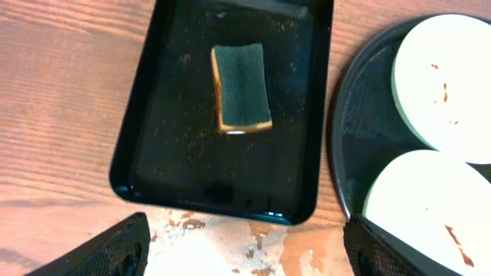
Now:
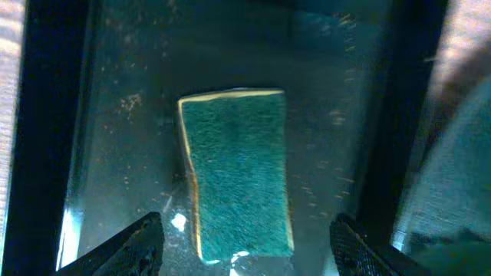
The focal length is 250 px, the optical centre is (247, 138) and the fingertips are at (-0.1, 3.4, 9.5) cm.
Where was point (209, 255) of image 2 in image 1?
[227, 121]
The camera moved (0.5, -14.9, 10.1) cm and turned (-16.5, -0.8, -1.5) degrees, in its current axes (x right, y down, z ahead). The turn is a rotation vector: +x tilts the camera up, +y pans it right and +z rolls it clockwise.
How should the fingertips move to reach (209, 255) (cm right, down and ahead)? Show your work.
Same point in image 1: (227, 121)
Lens distortion: small
Without the rotation = (227, 121) rotated by (16.5, 0.8, 1.5) degrees = (231, 45)
Parallax in y = 45 - 255 = -210 px
Pixels from centre = 45 - 138 = -93 px
Depth = (focal length * move down - pixels from centre * move ahead) / parallax = (250 * (-14.9) - (-93) * 10.1) / (-210) = (-3725 - (-939.3)) / (-210) = -2785.7 / (-210) = 13.3 cm
Right of the camera = (x - centre x) * depth / focal length = (209 - 247) * 13.3 / 250 = -2.0 cm
Down from the camera = (y - centre y) * depth / focal length = (255 - 138) * 13.3 / 250 = 6.2 cm
Offset = (right, down, depth) - fingertips = (-2.0, 6.2, 13.3) - (-0.1, 3.4, 9.5) = (-1.9, 2.8, 3.8) cm
If I closed now, would that point be between the fingertips? no
